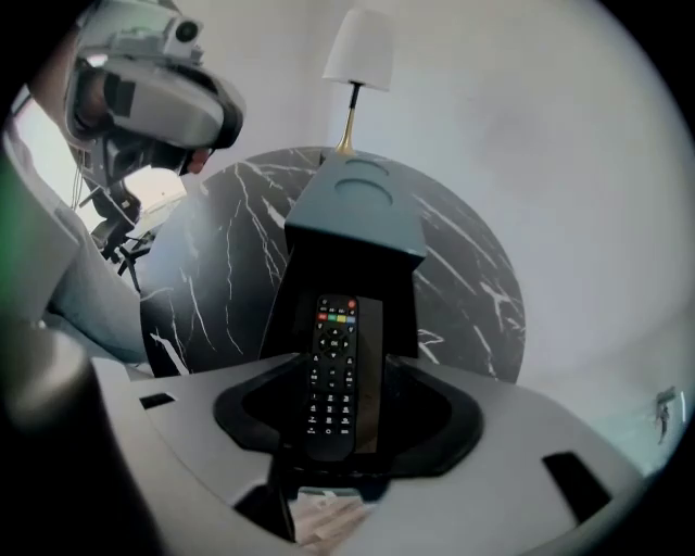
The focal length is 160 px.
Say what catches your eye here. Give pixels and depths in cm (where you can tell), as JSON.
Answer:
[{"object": "marble table", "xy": [229, 262], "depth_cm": 19.2}, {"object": "remote control", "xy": [333, 375]}]

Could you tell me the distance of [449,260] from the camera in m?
0.274

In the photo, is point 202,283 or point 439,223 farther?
point 439,223

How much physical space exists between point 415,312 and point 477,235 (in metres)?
0.371

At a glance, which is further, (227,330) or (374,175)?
(374,175)

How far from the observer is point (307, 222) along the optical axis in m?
0.154

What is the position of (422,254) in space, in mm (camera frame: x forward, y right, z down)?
(162, 77, -22)

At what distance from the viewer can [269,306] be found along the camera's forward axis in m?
0.174

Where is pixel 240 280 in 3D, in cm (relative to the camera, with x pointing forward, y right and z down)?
(18.2, -13.5, 0.6)

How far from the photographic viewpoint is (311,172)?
0.359m

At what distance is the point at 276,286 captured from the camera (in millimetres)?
189

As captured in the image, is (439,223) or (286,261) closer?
(286,261)

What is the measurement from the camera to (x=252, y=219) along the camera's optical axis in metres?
0.239

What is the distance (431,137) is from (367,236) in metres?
0.610

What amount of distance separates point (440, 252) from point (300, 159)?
1.444 ft

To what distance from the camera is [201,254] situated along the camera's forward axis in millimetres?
188

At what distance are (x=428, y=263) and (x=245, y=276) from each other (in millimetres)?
272

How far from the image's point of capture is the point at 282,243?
22.4cm
